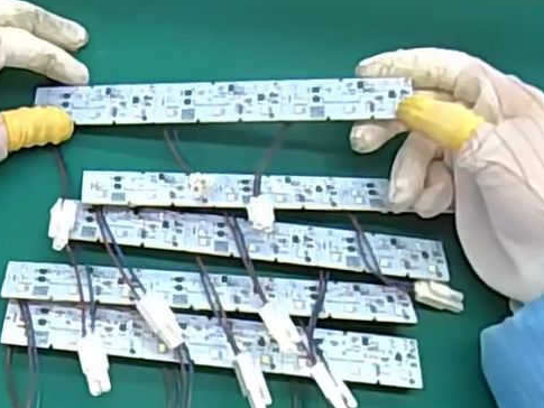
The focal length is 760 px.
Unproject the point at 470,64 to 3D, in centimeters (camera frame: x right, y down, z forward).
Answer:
(9.5, -6.9, 39.0)

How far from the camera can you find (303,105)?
1.277ft

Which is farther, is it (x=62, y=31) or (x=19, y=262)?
(x=62, y=31)

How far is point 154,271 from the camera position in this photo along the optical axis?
36.6cm

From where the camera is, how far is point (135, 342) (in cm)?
34.8

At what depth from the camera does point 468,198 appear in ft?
1.264

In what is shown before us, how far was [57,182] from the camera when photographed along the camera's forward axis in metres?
0.382

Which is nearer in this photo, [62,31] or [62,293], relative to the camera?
[62,293]

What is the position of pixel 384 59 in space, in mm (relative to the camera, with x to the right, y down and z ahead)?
(55, -73, 395)

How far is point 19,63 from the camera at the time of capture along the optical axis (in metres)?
0.364

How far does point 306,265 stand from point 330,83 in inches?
3.68

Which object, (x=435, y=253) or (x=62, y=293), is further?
(x=435, y=253)

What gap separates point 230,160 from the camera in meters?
0.392

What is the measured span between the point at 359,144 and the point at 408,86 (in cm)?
3.7

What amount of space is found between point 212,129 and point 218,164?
19mm

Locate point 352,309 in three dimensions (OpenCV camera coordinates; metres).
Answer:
(0.037, 0.050, 0.370)

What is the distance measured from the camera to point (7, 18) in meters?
0.373

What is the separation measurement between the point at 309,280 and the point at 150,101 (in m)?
0.121

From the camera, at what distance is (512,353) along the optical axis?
342 mm

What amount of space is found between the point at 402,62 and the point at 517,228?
0.100 meters
